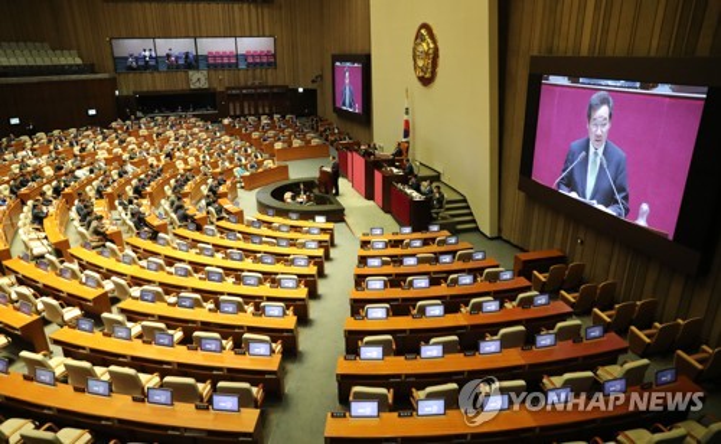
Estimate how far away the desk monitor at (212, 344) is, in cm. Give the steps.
Edges: (199, 344), (222, 345)
True size ≈ 32.4 cm
Apparent size = √((222 − 199)² + (345 − 344)²) = 23 px
Focal length ≈ 500 px
Distance = focal length × true size ÷ apparent size = 500 × 32.4 ÷ 23 = 704.3 cm
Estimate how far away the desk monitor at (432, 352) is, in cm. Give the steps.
Edges: (419, 352), (443, 351)
True size ≈ 31.8 cm
Apparent size = √((443 − 419)² + (352 − 351)²) = 24 px
Distance = focal length × true size ÷ apparent size = 500 × 31.8 ÷ 24 = 662.5 cm
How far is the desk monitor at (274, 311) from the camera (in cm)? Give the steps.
Edges: (263, 310), (285, 311)
True size ≈ 36.7 cm
Apparent size = √((285 − 263)² + (311 − 310)²) = 22 px
Distance = focal length × true size ÷ apparent size = 500 × 36.7 ÷ 22 = 834.1 cm
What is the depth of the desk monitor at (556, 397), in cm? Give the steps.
Edges: (545, 396), (570, 394)
True size ≈ 28.7 cm
Apparent size = √((570 − 545)² + (396 − 394)²) = 25 px
Distance = focal length × true size ÷ apparent size = 500 × 28.7 ÷ 25 = 574.0 cm
